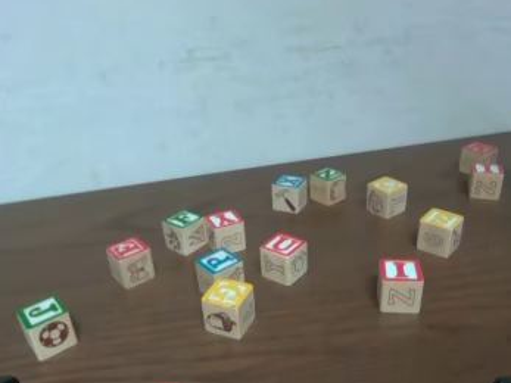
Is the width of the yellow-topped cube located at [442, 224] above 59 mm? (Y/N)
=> N.
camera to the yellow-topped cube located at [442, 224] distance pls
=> 41.7 cm.
